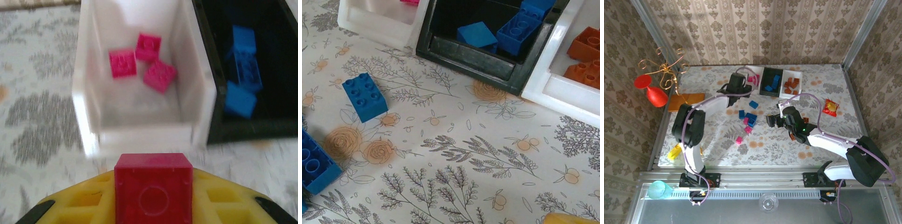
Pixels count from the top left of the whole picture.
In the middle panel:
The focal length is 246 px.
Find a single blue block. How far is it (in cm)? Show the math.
Location: (365, 97)
Edge pixels: (352, 103), (379, 89)
Size in pixels = sqrt((379 - 352)**2 + (103 - 89)**2) = 30 px
Actual size ~ 3.1 cm
Distance = focal length * actual size / size in pixels = 246 * 3.1 / 30 = 25.4 cm
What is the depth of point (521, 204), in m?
0.205
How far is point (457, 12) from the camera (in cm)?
27.7
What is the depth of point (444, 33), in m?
0.274
